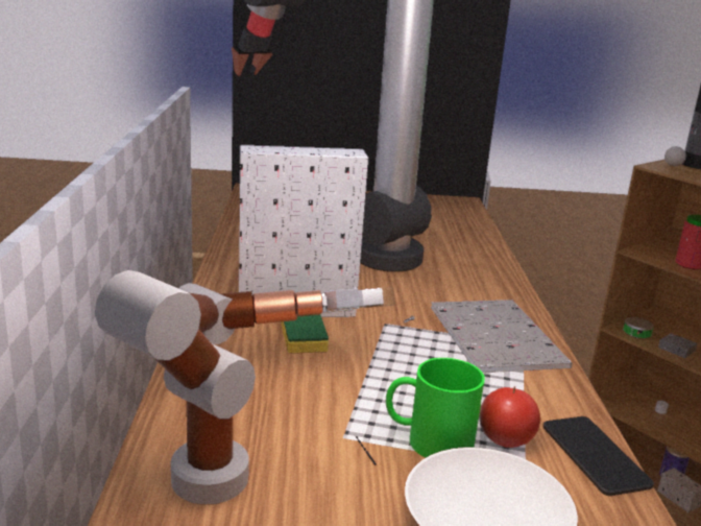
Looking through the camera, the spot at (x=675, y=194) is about 2.34 m away.
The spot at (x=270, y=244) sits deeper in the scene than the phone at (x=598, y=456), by 0.28 m.
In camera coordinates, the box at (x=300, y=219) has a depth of 1.24 m.
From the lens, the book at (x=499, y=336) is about 1.26 m away.
